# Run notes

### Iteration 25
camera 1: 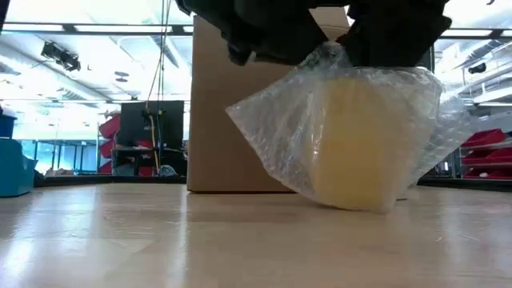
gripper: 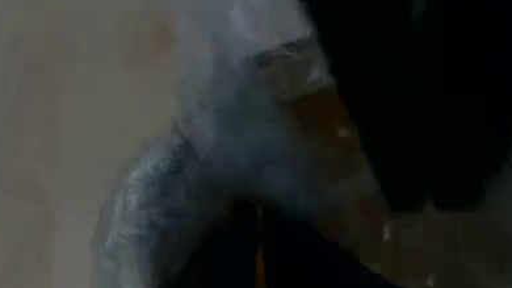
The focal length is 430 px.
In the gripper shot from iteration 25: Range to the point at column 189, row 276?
The distance between the lens and the point at column 189, row 276 is 2.5 in.
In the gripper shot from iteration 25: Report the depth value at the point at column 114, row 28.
Along the camera's viewing axis, the point at column 114, row 28 is 7.0 in out.

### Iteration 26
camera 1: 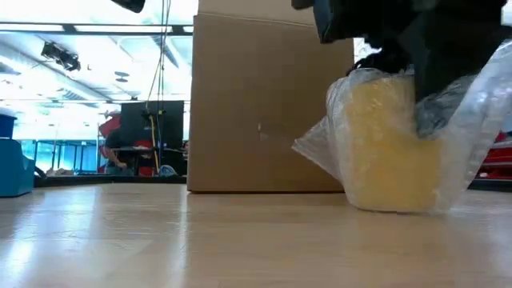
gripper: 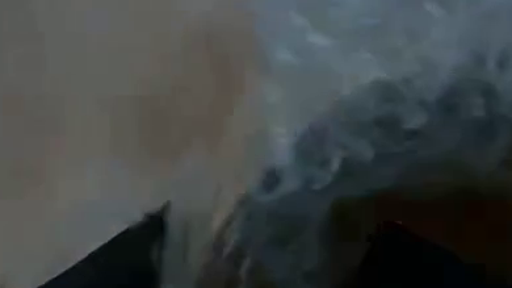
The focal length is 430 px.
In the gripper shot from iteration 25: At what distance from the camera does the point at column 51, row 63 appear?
The photo places the point at column 51, row 63 at a depth of 6.9 in.
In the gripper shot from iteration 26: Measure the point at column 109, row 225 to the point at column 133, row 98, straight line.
The estimated distance from the point at column 133, row 98 to the point at column 109, row 225 is 2.0 in.
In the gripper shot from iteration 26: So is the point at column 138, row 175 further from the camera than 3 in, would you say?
Yep.
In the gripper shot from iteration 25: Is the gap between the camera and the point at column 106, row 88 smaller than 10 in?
Yep.
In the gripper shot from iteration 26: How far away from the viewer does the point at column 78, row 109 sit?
The distance from the camera to the point at column 78, row 109 is 5.9 in.
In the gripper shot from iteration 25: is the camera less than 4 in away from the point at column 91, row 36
Nope.
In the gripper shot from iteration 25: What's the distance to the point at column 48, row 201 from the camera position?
The point at column 48, row 201 lies at roughly 7.0 in from the camera.
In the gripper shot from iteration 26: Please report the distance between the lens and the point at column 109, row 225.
The range from the camera to the point at column 109, row 225 is 6.2 in.
